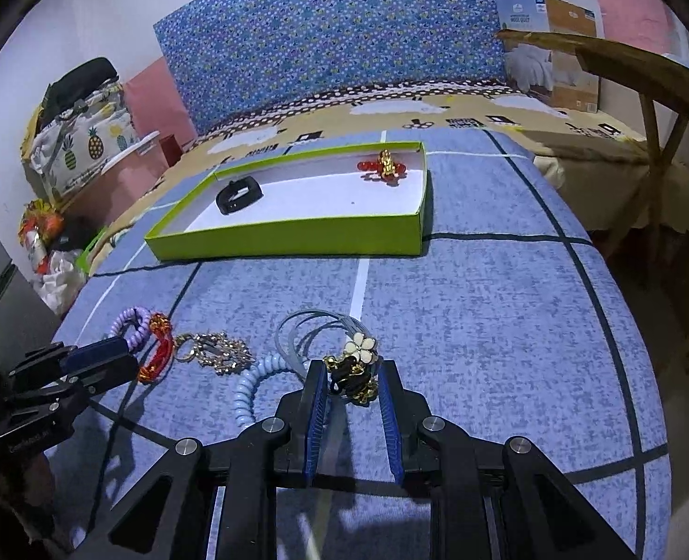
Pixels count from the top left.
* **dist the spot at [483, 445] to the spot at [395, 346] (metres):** 0.082
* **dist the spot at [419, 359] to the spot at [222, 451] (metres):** 0.102
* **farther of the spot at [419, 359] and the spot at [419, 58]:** spot at [419, 58]
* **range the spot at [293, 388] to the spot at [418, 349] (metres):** 0.068
